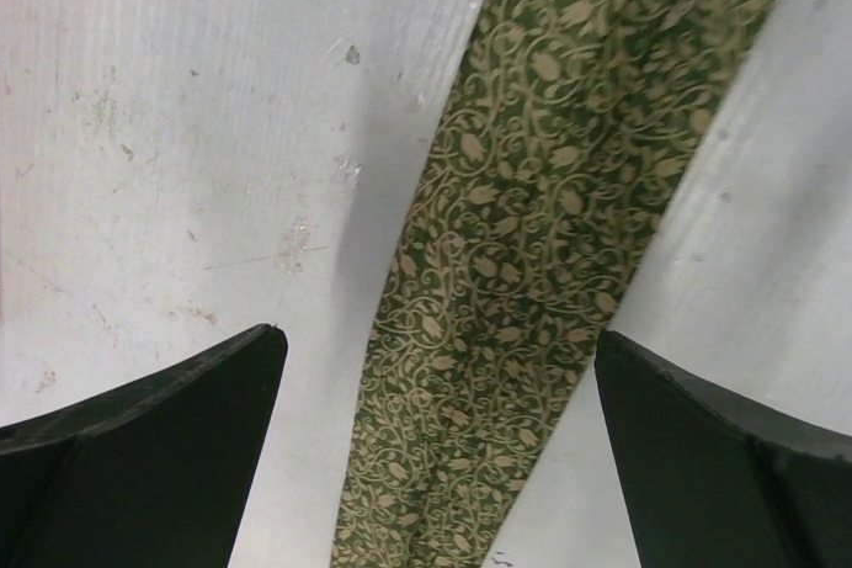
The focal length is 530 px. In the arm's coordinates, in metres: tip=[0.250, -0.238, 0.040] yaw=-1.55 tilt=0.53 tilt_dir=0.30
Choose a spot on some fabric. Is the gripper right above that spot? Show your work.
Fabric: at (605, 56)
Spot straight below the gripper: (454, 299)
Offset right in the image ≈ 0.041 m
Offset up in the image ≈ 0.073 m
Image right, in the arm's axes = (cos(yaw), sin(yaw)) = (cos(-1.55), sin(-1.55)) = (0.021, -1.000)
Image up, in the arm's axes = (-sin(yaw), cos(yaw)) = (1.000, 0.021)
Move = offset right × image right + offset up × image up = 0.041 × (0.021, -1.000) + 0.073 × (1.000, 0.021) = (0.074, -0.039) m
Goal = tip + move = (0.250, -0.238) + (0.074, -0.039) = (0.324, -0.277) m
Distance to move = √(0.074² + (-0.039)²) = 0.084 m
Lined up (within 0.02 m)? 0.084 ≥ 0.02, so no
